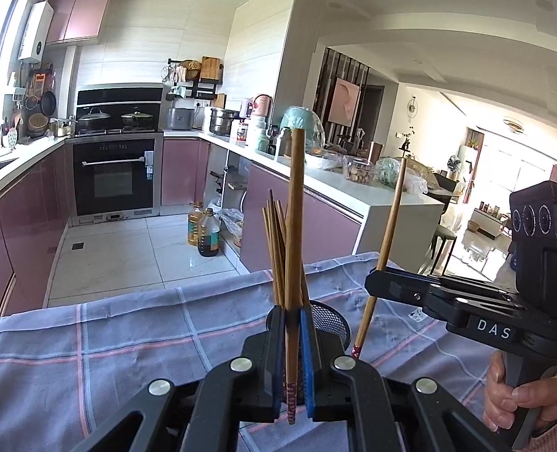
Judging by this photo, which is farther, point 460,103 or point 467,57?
point 460,103

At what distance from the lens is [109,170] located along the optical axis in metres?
1.870

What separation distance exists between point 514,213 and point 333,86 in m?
3.826

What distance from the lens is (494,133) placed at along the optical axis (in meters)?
3.990

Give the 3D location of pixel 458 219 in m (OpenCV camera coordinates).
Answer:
(3.068, -0.157, 3.800)

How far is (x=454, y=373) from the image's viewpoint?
0.962 feet

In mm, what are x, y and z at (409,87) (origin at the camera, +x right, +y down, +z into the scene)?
(2325, -2582, 3933)

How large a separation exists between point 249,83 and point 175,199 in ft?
4.023

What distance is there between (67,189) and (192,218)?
1.181 metres

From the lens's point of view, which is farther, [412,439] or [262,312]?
[262,312]

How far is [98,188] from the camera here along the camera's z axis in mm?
1873

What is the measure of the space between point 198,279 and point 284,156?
90.5cm

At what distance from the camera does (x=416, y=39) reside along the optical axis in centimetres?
187.7

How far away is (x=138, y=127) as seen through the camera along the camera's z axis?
1984 mm

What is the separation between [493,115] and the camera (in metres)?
3.515

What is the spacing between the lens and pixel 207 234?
1.827m

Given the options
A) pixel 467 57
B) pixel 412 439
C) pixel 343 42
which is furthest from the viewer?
pixel 343 42

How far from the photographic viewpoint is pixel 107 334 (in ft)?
0.908

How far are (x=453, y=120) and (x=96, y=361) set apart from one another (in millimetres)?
6719

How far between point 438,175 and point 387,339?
2.670 m

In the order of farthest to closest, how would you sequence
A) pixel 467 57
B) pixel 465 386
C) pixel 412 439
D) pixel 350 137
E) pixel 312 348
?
pixel 350 137, pixel 467 57, pixel 465 386, pixel 312 348, pixel 412 439

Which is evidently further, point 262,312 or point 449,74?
point 449,74

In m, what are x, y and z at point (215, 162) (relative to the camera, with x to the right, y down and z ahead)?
(-0.487, -0.493, 1.978)
